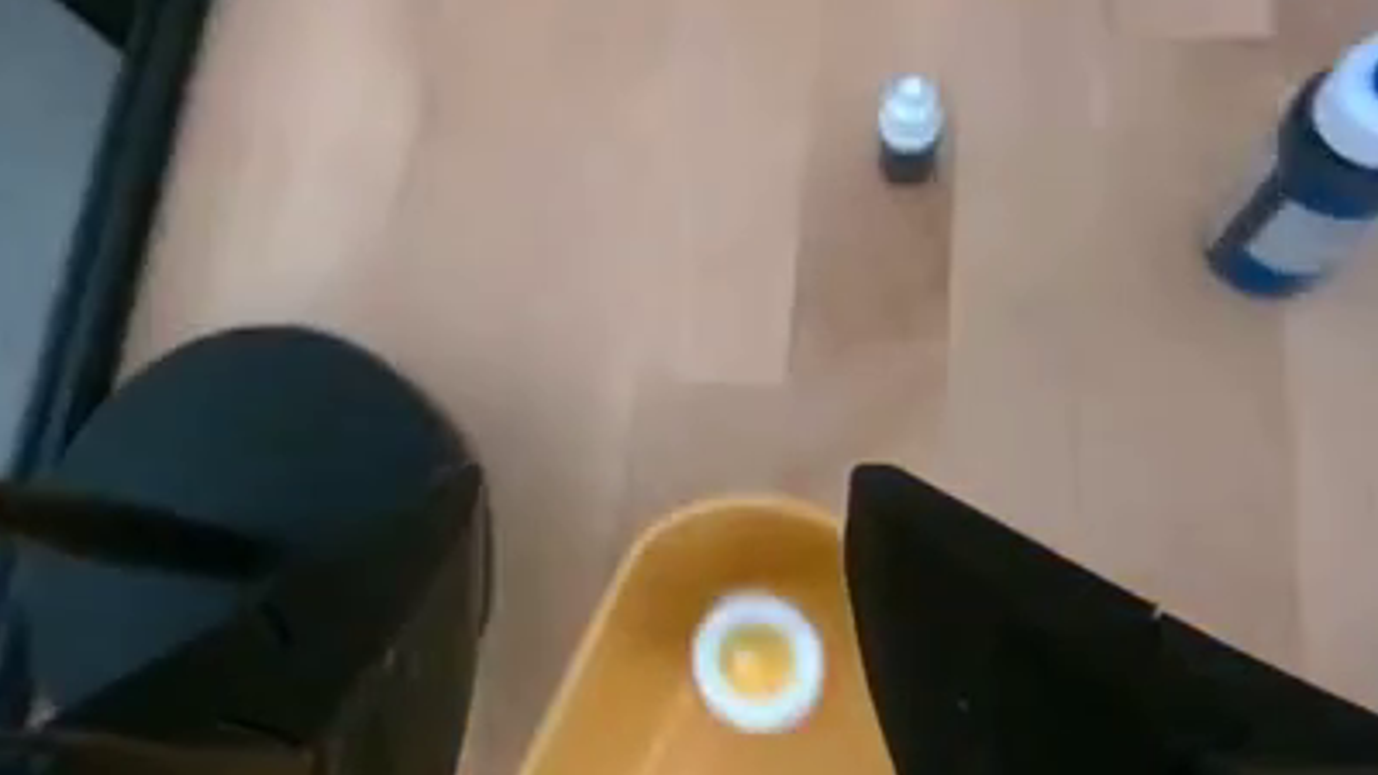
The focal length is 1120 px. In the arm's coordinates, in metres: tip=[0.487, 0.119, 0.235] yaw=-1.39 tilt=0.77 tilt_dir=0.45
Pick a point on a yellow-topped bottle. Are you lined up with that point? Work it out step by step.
Yellow-topped bottle: at (756, 663)
Going straight down, the gripper lands at: (787, 645)
Error right in the picture ≈ -0.007 m
Error up in the picture ≈ -0.004 m
Picture right, in the arm's axes = (cos(yaw), sin(yaw)) = (cos(-1.39), sin(-1.39)) = (0.180, -0.984)
Picture up, in the arm's axes = (-sin(yaw), cos(yaw)) = (0.984, 0.180)
Move = error right × picture right + error up × picture up = -0.007 × (0.180, -0.984) + (-0.004) × (0.984, 0.180) = (-0.005, 0.006) m
Target = tip + move = (0.487, 0.119) + (-0.005, 0.006) = (0.482, 0.125) m
Length of the move = √((-0.005)² + 0.006²) = 0.008 m
Lined up (within 0.02 m)? 0.008 < 0.02, so yes
